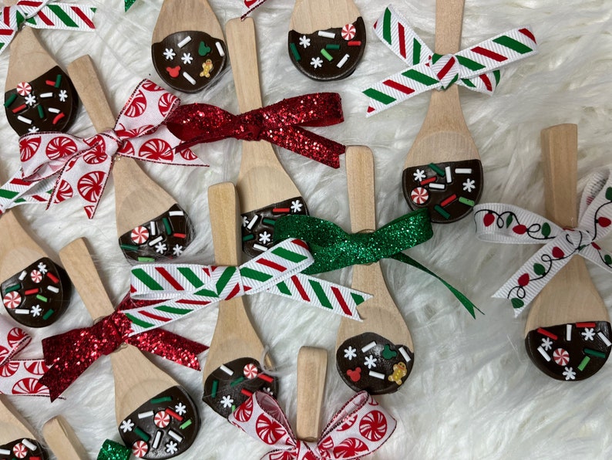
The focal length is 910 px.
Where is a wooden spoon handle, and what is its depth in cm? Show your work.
Pixel: (560, 173)
Edge pixels: (559, 124), (563, 226)
Size in pixels = sqrt((563 - 559)^2 + (226 - 124)^2) = 102 px
Real size: about 3.6 cm
Depth = focal length * real size / size in pixels = 910 * 3.6 / 102 = 32.1 cm
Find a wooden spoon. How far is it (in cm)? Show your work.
Pixel: (571, 289)
Edge pixels: (559, 126), (571, 379)
Size in pixels = sqrt((571 - 559)^2 + (379 - 126)^2) = 253 px
Real size: about 8.9 cm
Depth = focal length * real size / size in pixels = 910 * 8.9 / 253 = 32.0 cm
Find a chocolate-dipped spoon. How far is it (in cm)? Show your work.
Pixel: (380, 315)
Edge pixels: (359, 146), (378, 394)
Size in pixels = sqrt((378 - 359)^2 + (394 - 146)^2) = 249 px
Real size: about 9.1 cm
Depth = focal length * real size / size in pixels = 910 * 9.1 / 249 = 33.3 cm
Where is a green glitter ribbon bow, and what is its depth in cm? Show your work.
Pixel: (362, 244)
Edge pixels: (274, 228), (481, 312)
Size in pixels = sqrt((481 - 274)^2 + (312 - 228)^2) = 223 px
Real size: about 8.0 cm
Depth = focal length * real size / size in pixels = 910 * 8.0 / 223 = 32.6 cm
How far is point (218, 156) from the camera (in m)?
0.354
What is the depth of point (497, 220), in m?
0.316
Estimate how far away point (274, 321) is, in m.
0.349
